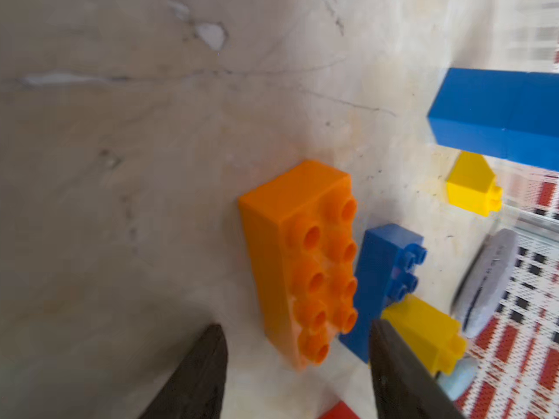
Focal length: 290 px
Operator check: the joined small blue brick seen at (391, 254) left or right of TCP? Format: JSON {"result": "right"}
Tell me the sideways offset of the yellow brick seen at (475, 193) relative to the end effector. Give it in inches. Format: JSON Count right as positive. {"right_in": 5.1}
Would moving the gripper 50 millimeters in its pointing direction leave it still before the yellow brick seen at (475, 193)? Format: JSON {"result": true}
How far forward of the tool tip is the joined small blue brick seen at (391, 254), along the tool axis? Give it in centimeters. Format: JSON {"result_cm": 4.9}
